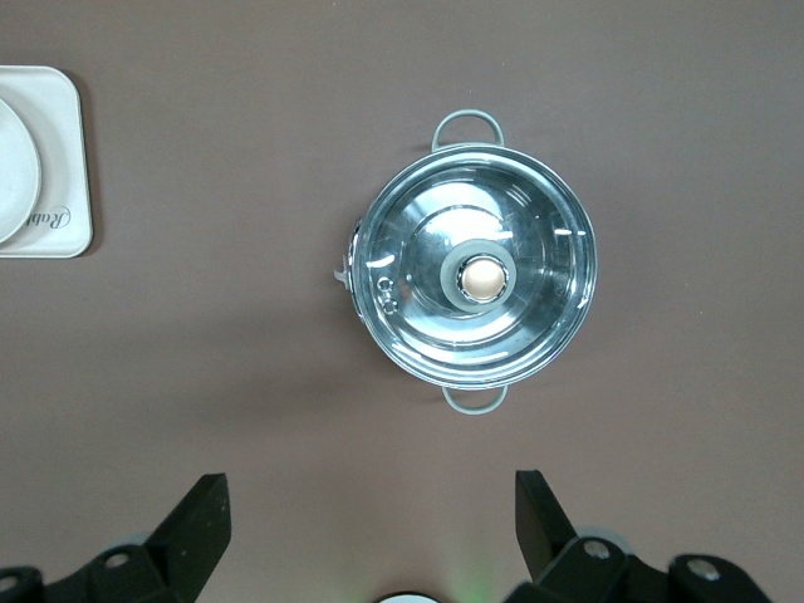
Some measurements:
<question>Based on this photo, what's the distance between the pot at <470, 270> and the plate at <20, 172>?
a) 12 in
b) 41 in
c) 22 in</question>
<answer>c</answer>
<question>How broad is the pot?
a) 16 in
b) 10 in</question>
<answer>b</answer>
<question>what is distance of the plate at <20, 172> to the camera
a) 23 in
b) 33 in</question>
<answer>a</answer>
